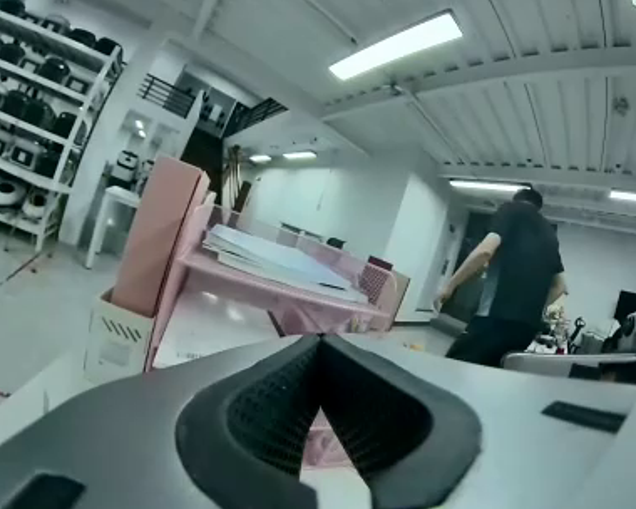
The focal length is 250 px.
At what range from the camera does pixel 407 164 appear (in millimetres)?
3457

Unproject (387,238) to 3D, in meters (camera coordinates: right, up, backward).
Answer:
(0.986, 0.212, -3.518)

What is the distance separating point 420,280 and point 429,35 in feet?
11.931

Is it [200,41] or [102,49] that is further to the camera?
[200,41]

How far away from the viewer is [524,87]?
1.570 meters

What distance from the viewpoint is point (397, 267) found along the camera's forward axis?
3.720 m

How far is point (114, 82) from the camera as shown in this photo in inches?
71.06

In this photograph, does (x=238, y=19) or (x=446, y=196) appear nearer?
(x=238, y=19)

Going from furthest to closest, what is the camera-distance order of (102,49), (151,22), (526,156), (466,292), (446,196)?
(466,292), (446,196), (526,156), (151,22), (102,49)

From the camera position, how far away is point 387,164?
3.753m

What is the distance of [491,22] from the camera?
110.5cm

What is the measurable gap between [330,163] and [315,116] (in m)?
1.521

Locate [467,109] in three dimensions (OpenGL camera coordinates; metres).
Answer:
(1.658, 1.526, -2.221)

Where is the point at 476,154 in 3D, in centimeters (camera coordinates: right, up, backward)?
(228.4, 135.7, -307.3)

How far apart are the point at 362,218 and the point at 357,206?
25.8 centimetres

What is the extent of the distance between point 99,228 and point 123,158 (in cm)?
463.0

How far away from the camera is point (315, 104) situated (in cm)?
318.7

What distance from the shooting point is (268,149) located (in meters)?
5.030

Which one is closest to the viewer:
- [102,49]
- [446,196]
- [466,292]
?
[102,49]

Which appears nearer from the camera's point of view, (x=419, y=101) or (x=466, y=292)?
(x=419, y=101)

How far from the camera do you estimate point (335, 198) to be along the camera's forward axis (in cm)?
448.5

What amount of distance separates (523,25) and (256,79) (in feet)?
9.376

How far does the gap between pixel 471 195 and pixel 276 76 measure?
3.886 m
